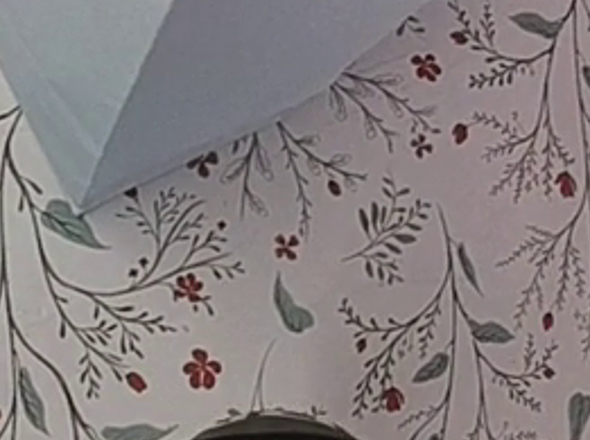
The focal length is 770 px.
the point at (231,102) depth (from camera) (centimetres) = 27.0
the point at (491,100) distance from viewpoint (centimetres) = 41.3
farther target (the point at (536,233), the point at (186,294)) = point at (536,233)
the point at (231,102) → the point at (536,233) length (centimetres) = 21.0
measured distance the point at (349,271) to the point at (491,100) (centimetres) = 13.3
